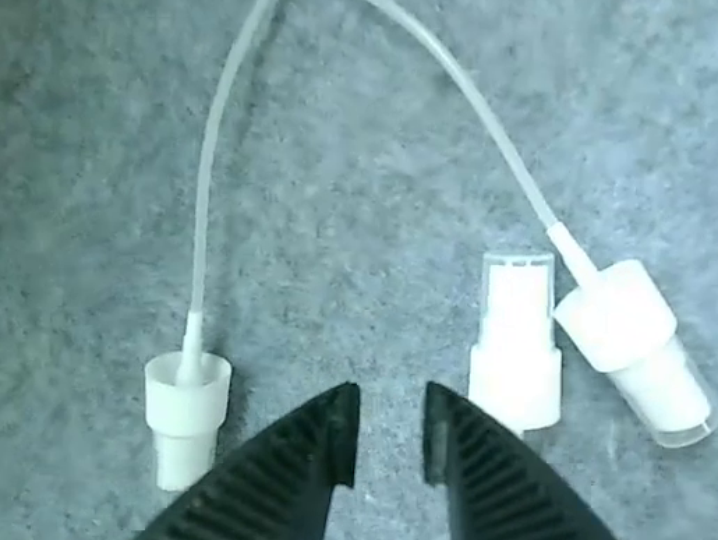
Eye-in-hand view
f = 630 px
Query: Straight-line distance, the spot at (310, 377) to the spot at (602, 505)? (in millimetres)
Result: 87
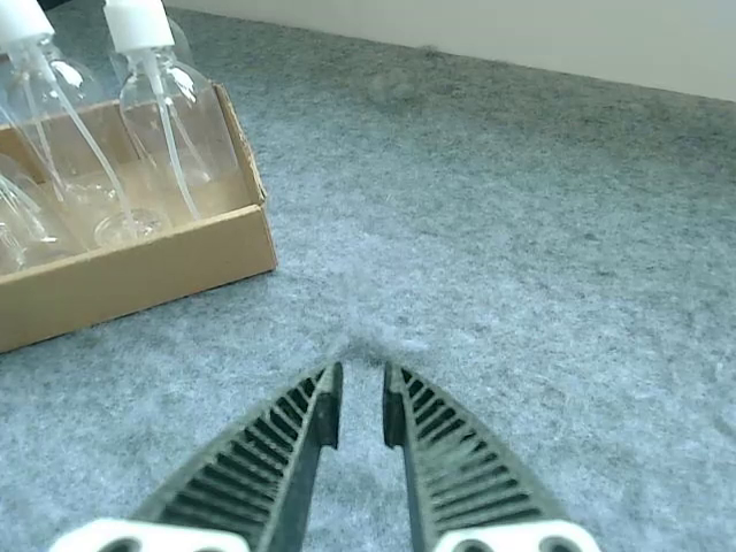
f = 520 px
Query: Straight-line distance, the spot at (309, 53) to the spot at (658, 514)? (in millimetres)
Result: 426
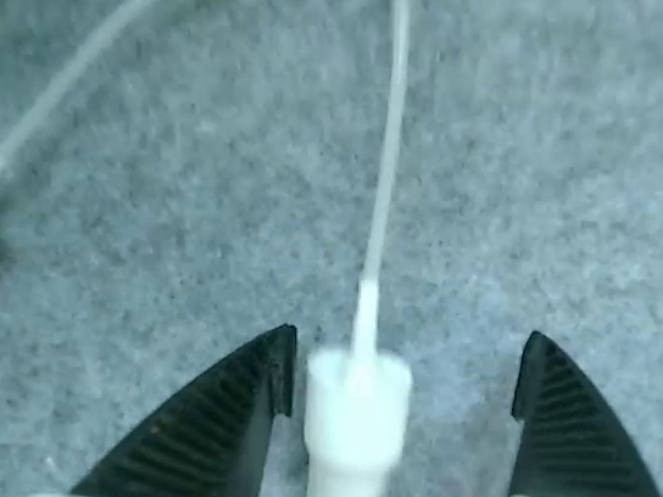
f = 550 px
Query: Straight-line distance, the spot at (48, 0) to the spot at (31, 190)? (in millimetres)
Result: 45
